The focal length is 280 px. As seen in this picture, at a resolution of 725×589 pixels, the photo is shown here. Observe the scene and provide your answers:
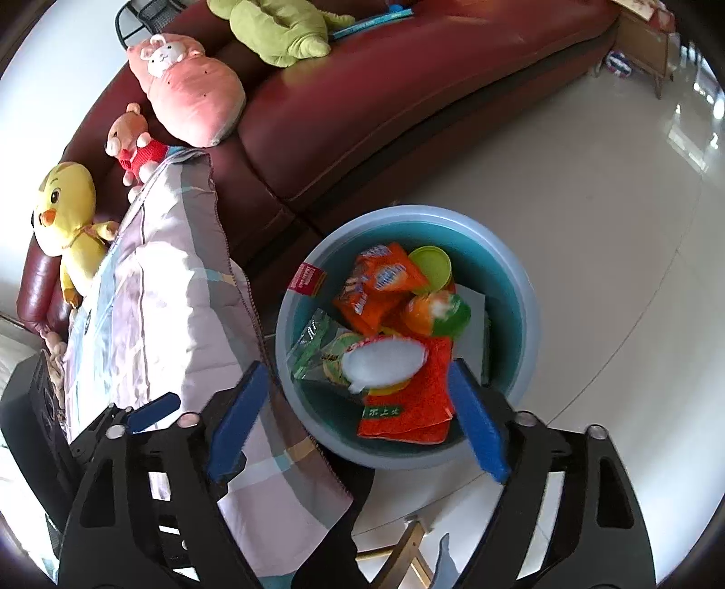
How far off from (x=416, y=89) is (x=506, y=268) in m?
0.431

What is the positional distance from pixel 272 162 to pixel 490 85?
0.539 metres

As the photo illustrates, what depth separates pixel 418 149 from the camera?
0.551 metres

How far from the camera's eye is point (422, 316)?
0.774 ft

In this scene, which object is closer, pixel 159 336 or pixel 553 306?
pixel 159 336

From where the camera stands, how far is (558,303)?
1.726 feet

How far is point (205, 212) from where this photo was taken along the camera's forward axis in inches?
12.94

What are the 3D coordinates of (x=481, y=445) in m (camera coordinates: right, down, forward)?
(0.038, 0.047, 0.071)

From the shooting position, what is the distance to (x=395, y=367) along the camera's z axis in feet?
0.700

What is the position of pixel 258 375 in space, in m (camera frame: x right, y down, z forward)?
(-0.041, 0.034, 0.106)

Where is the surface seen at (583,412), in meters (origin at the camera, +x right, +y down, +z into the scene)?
(0.495, 0.264, 0.418)

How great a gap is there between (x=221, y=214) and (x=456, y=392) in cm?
50.8

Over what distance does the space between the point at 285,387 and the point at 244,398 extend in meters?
0.158

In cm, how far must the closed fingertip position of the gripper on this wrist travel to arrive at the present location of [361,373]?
8.6

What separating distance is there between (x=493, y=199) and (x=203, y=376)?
29.97 inches

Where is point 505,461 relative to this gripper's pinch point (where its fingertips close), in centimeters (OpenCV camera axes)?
(3.8, 0.9, -7.2)

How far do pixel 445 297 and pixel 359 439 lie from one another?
145 mm

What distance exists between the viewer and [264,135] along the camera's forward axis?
47.4 cm

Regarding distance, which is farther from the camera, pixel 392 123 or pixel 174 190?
pixel 392 123

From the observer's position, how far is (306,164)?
450 millimetres

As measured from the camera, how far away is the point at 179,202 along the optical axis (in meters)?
0.324

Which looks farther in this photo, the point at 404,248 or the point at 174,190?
the point at 174,190

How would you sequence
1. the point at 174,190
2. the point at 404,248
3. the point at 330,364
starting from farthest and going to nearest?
the point at 174,190 → the point at 404,248 → the point at 330,364

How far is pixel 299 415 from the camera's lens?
224 mm

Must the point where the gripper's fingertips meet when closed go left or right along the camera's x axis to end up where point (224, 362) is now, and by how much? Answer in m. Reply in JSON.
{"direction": "left", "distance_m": 0.120}

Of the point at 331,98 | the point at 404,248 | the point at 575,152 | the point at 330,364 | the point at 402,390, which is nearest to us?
the point at 402,390

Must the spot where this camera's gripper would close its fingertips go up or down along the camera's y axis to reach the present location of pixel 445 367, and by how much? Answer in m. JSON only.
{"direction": "down", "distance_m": 0.022}
